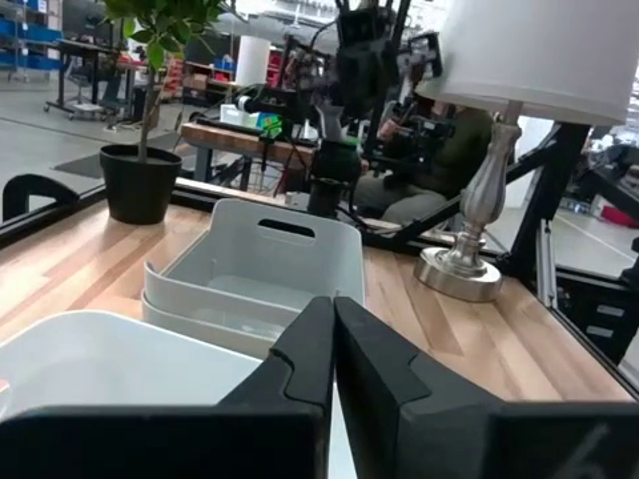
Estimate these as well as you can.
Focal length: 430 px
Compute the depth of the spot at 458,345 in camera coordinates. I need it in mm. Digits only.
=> 510
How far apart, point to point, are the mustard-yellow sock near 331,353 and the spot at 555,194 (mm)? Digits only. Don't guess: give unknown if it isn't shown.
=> unknown
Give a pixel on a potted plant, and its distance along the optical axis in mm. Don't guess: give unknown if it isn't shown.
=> 140,180, 608mm
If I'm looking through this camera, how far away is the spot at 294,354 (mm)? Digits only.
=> 72
